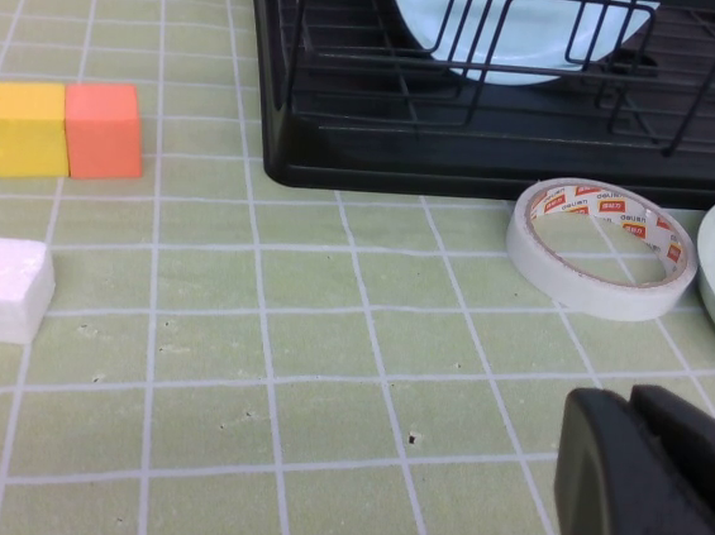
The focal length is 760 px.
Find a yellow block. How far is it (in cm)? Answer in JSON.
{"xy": [27, 110], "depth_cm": 39.5}
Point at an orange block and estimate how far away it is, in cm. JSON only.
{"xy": [103, 119], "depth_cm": 39.8}
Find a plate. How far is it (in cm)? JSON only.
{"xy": [538, 25], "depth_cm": 50.2}
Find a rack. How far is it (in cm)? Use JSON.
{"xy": [370, 114], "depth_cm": 45.8}
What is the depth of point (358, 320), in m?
0.36
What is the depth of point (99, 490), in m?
0.28
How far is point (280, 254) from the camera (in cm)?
39.1
